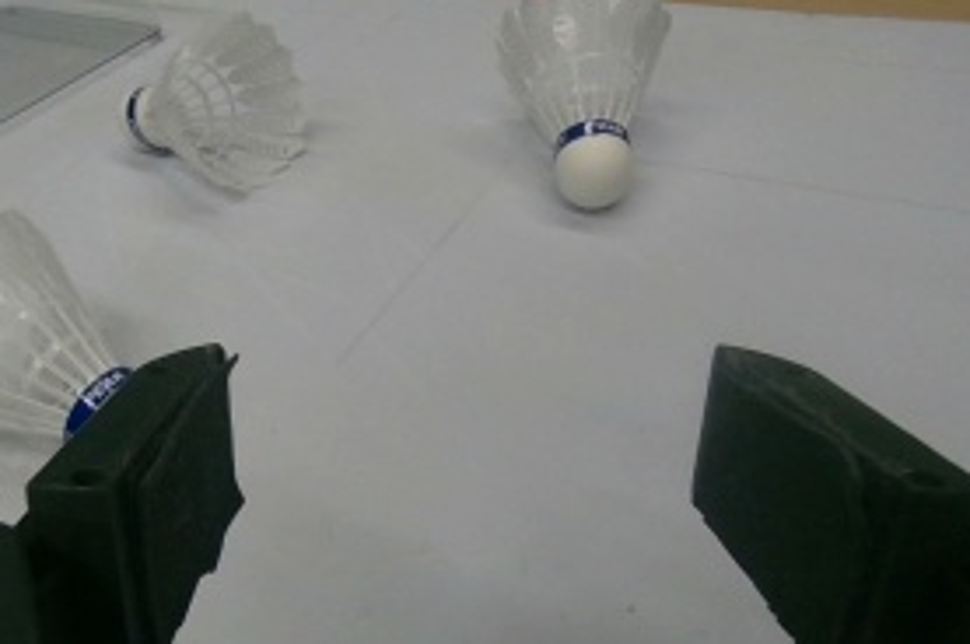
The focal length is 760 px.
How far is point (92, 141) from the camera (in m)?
0.343
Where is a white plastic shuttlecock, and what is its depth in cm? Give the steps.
Position in the image: (583, 29)
Edges: (503, 63), (642, 97)
Size in the image = sqrt((642 - 503)^2 + (97 - 63)^2) = 143 px
Real size: about 5.2 cm
Depth = focal length * real size / size in the image = 760 * 5.2 / 143 = 27.6 cm
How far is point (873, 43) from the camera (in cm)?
33.3
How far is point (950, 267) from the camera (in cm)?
22.6
